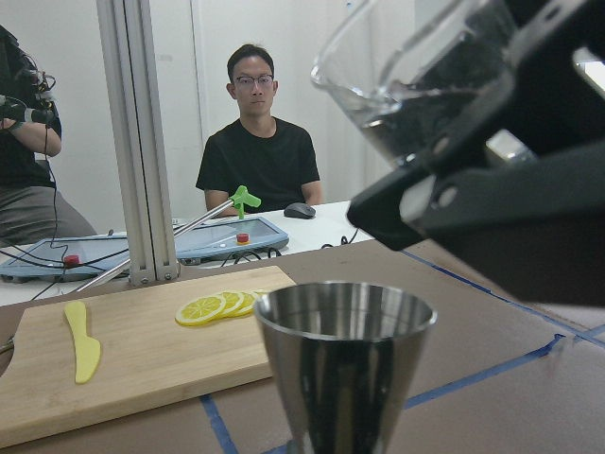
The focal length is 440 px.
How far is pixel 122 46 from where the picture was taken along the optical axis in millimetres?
548

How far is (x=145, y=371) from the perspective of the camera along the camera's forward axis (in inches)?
16.04

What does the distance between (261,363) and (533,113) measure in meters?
0.37

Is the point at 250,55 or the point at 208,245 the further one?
the point at 250,55

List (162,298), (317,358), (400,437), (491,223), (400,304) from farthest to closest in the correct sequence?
(162,298), (400,437), (400,304), (317,358), (491,223)

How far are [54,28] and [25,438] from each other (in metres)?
2.31

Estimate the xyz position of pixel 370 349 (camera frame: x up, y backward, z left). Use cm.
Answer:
(-3.3, -12.0, -1.8)

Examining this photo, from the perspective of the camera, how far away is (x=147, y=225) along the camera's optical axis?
61.4 centimetres

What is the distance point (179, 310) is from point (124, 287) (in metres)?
0.15

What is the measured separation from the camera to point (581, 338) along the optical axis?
1.570 ft

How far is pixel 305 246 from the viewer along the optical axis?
44.23 inches

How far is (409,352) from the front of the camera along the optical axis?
0.13m

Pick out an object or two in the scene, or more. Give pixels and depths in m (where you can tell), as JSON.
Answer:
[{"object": "tilted beaker", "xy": [416, 85]}, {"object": "jigger", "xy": [345, 369], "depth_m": 0.123}]

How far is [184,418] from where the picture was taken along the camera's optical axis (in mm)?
369

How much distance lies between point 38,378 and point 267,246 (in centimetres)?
69.4

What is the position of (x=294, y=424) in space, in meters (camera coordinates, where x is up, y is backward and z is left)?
(-0.061, -0.139, 0.003)

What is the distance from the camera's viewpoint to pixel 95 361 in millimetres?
418

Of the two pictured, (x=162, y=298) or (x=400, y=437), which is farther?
(x=162, y=298)
